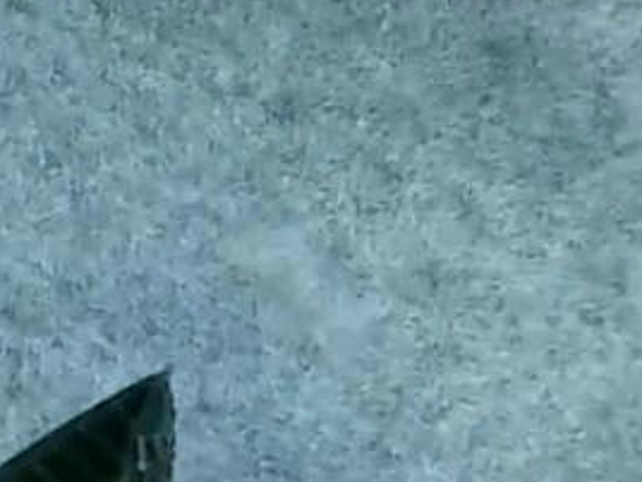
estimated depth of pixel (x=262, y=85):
16.6 cm
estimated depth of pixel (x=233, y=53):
16.6 cm
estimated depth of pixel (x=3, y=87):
16.9 cm
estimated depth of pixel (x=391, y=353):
16.7 cm
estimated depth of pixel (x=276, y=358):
16.8 cm
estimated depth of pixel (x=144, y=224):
16.9 cm
